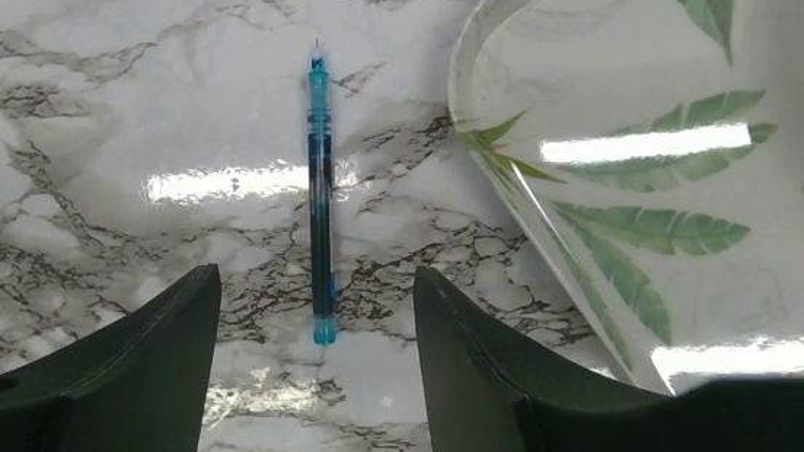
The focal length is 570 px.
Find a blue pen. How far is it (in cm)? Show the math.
Position in the image: (319, 118)
Edge pixels: (318, 42), (324, 344)
Span in the image = √((324 − 318)² + (344 − 42)²) = 302 px
Actual span ≈ 12.4 cm
Depth = focal length × actual span / span in the image = 570 × 12.4 / 302 = 23.4 cm
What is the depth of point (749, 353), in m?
0.22
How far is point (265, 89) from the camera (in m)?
0.24
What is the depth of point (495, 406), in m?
0.07
